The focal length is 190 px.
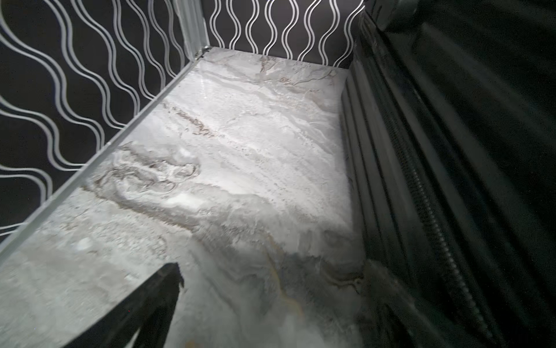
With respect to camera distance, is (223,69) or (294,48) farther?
(294,48)

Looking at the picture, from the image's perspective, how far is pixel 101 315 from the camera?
0.440ft

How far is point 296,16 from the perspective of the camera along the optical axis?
1.287ft

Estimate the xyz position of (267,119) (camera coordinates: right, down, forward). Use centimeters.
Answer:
(-1.1, -6.4, 28.0)

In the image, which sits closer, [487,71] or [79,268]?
[487,71]

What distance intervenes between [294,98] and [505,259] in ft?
0.965

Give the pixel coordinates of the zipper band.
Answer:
(431, 217)

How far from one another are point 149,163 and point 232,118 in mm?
117

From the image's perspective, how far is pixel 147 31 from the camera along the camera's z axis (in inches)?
13.02

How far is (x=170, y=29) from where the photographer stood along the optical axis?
0.383 meters

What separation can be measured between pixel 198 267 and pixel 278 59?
15.02 inches

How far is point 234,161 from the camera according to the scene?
0.750 feet

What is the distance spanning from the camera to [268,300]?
14.9 centimetres

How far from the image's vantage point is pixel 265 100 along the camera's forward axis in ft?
1.015

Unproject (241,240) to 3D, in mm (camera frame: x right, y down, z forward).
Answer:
(-30, 61, 174)

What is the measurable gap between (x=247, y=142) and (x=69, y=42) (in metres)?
0.229

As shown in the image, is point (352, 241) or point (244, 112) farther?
point (244, 112)

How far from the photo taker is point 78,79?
0.240 metres
